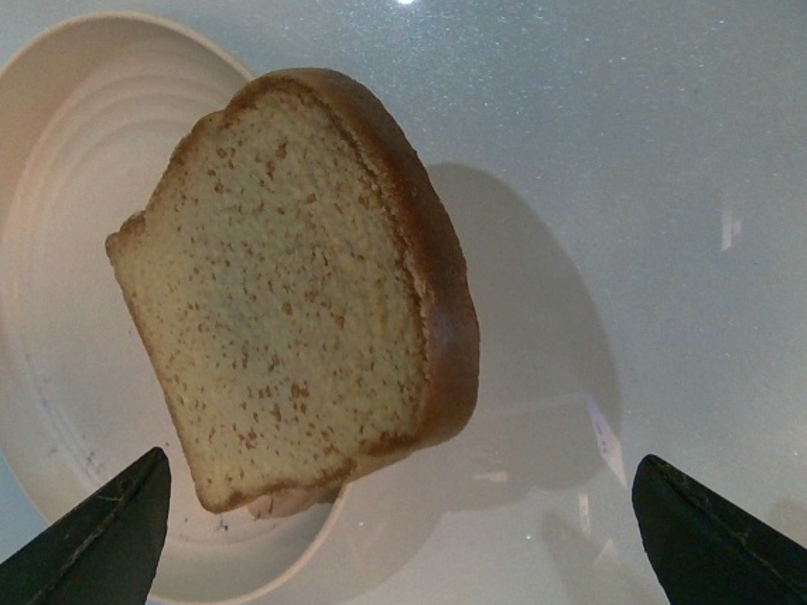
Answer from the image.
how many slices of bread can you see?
there's one slice of bread.
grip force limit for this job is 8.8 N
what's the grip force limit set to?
8.8 N
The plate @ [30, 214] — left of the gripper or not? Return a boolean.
true
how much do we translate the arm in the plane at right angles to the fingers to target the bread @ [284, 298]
left 1.0 inches, then up 0.3 inches
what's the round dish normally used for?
holding or serving food
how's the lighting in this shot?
it's a bit dim overall, with soft shadows and some bright reflections on the shiny surface.
